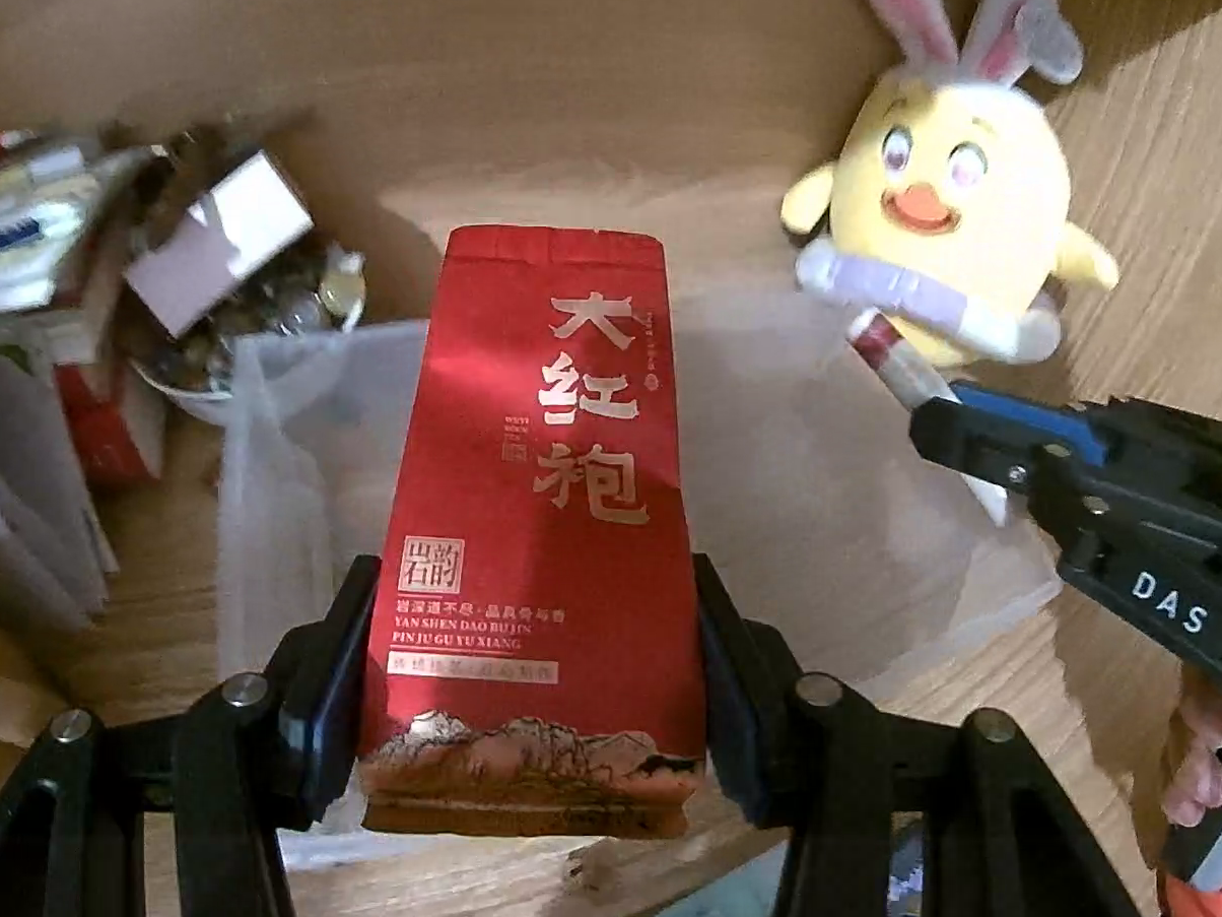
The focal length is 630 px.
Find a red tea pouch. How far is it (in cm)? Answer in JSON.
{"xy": [536, 660], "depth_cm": 9.1}
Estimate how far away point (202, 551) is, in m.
0.227
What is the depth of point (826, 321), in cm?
26.6
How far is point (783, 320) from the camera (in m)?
0.259
